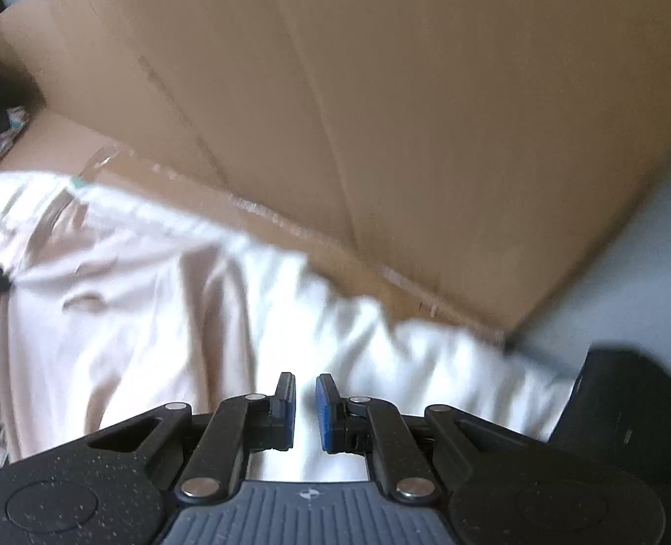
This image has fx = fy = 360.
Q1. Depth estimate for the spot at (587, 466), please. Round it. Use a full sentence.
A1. From the look of it, the spot at (587, 466) is 5 centimeters from the camera.

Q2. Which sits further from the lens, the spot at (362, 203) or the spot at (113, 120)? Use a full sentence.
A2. For the spot at (113, 120) versus the spot at (362, 203), the deeper object is the spot at (113, 120).

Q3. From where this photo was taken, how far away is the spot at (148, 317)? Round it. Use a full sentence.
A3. Relative to the camera, the spot at (148, 317) sits at a depth of 21 centimeters.

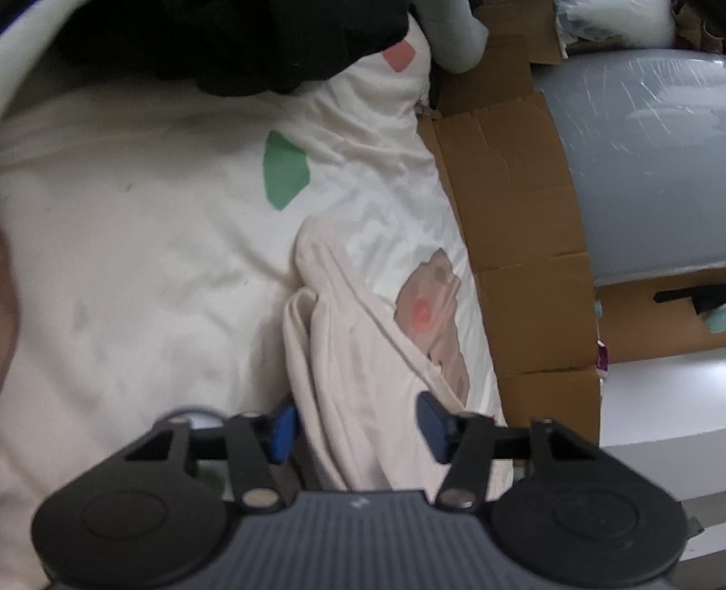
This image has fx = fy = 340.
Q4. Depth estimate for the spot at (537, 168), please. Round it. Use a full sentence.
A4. From the look of it, the spot at (537, 168) is 49 centimeters from the camera.

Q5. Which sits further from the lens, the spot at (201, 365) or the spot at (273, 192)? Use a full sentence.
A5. For the spot at (273, 192) versus the spot at (201, 365), the deeper object is the spot at (273, 192).

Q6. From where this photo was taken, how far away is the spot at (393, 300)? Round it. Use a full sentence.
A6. Relative to the camera, the spot at (393, 300) sits at a depth of 29 centimeters.

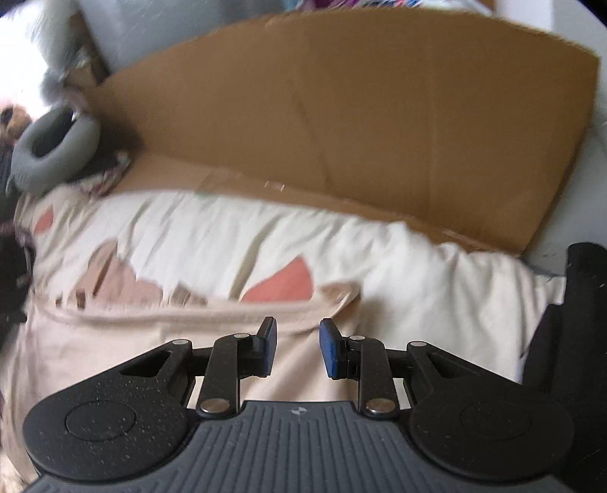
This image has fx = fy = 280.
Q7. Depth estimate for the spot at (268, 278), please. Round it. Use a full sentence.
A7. From the look of it, the spot at (268, 278) is 27 centimeters from the camera.

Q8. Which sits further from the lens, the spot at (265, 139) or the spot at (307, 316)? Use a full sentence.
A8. For the spot at (307, 316) versus the spot at (265, 139), the deeper object is the spot at (265, 139).

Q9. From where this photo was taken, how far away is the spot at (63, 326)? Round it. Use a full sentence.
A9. Relative to the camera, the spot at (63, 326) sits at a depth of 30 centimeters.

